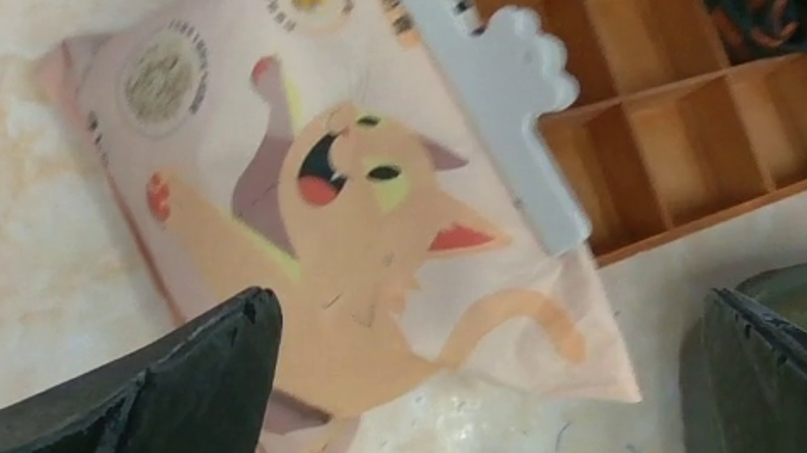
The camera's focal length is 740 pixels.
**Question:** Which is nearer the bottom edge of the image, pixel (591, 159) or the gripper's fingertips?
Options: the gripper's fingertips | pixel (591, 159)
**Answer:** the gripper's fingertips

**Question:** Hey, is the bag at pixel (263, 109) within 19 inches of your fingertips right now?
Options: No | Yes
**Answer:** Yes

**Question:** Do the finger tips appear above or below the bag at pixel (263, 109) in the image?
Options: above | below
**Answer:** below

